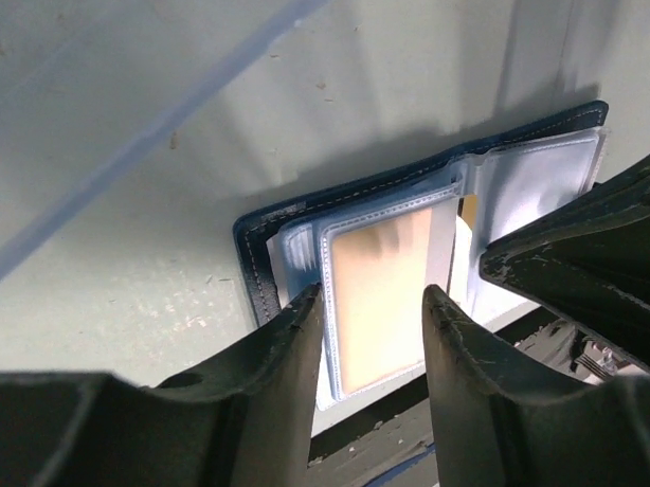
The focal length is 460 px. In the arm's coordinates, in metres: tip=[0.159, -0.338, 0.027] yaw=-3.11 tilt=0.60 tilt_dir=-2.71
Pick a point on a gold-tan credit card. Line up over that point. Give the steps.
Gold-tan credit card: at (381, 285)
Going straight down, the gripper lands at: (357, 277)
Error right in the image ≈ 0.010 m
Error up in the image ≈ -0.008 m
Image right, in the arm's axes = (cos(yaw), sin(yaw)) = (cos(-3.11), sin(-3.11)) = (-1.000, -0.032)
Image up, in the arm's axes = (-sin(yaw), cos(yaw)) = (0.032, -1.000)
Move = error right · image right + error up · image up = 0.010 · (-1.000, -0.032) + (-0.008) · (0.032, -1.000) = (-0.010, 0.008) m
New position = tip + move = (0.159, -0.338) + (-0.010, 0.008) = (0.149, -0.330) m
Length of the move = √((-0.010)² + 0.008²) = 0.013 m
Lined up already (within 0.02 m)? 0.013 < 0.02, so yes
